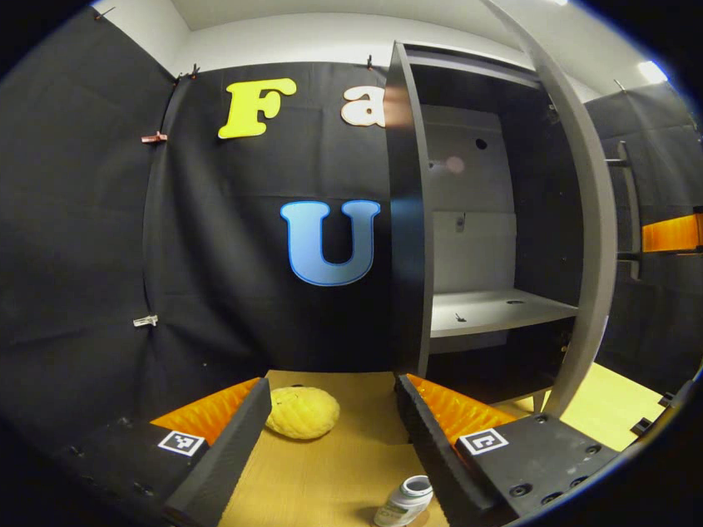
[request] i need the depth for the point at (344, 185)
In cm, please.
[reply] ~80.1 centimeters.
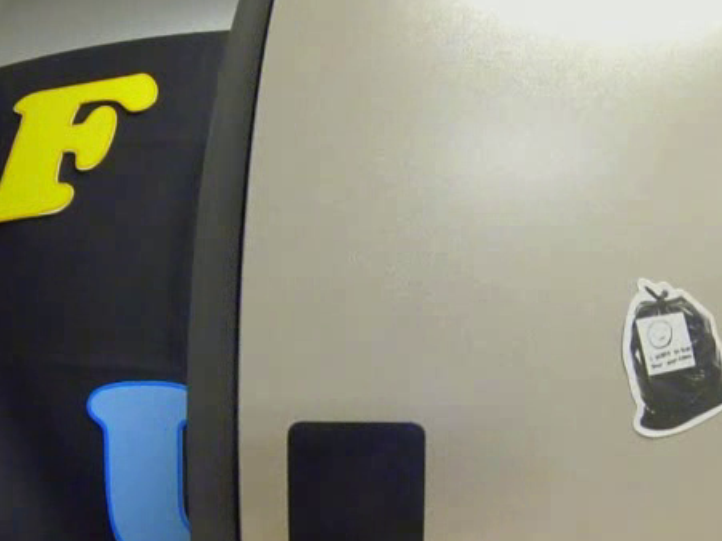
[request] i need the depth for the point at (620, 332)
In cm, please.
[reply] ~12.8 centimeters.
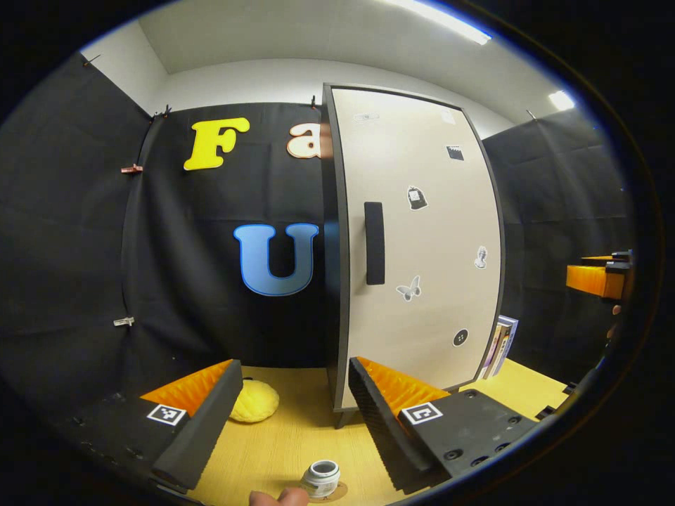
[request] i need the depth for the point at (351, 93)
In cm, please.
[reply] ~37.3 centimeters.
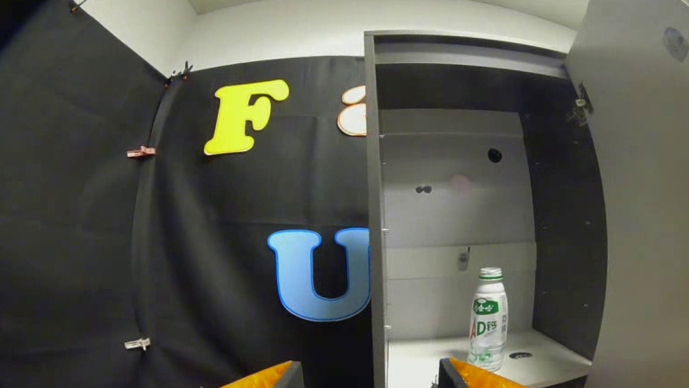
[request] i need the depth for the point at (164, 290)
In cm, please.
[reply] ~74.1 centimeters.
